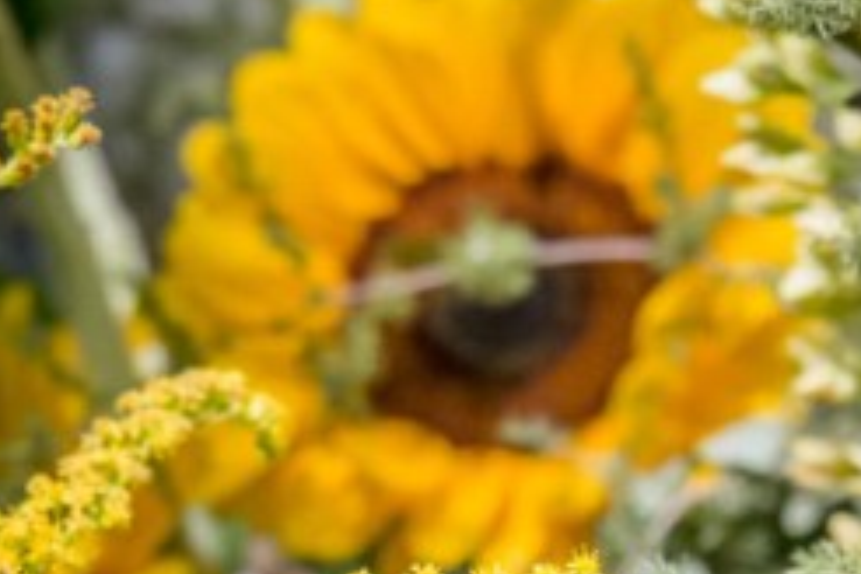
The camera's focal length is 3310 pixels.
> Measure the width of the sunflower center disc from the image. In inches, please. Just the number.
2.5
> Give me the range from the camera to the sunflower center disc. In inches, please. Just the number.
29.6
